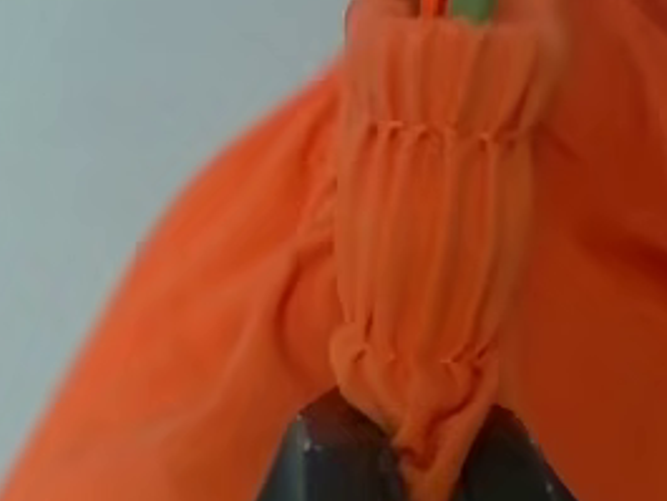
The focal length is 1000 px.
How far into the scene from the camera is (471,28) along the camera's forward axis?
0.260ft

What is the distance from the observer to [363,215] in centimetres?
8.0

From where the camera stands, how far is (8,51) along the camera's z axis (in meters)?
0.372

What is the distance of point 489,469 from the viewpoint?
0.074 m

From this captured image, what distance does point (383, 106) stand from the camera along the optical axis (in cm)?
8.0

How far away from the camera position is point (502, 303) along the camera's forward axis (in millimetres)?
80

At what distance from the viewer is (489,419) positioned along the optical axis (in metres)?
0.079
